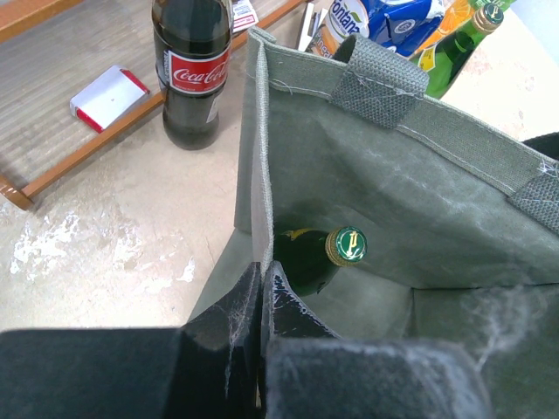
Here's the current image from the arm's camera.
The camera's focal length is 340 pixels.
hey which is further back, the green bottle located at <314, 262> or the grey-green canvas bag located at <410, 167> The green bottle.
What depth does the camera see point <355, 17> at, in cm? 26.8 centimetres.
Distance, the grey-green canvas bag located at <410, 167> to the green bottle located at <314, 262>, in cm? 10.9 centimetres.
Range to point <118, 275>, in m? 0.361 metres.
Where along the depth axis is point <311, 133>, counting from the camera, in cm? 20.8 centimetres.
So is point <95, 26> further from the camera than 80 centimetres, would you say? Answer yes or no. No.
